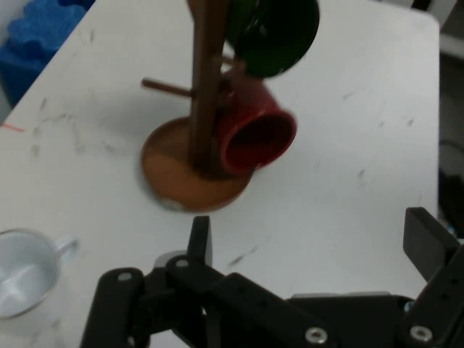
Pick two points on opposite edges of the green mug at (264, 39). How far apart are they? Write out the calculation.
True size ≈ 8.0 cm
Edge pixels: (227, 39), (314, 39)
Size in the image = 314 - 227 = 87 px
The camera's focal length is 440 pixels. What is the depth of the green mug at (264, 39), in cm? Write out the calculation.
Distance = focal length · true size / size in the image = 440 · 8.0 / 87 = 40.5 cm
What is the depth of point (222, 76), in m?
0.460
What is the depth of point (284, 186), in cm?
57.3
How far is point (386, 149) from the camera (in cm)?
62.9
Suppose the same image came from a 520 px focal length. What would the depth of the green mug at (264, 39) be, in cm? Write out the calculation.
Distance = focal length · true size / size in the image = 520 · 8.0 / 87 = 47.8 cm
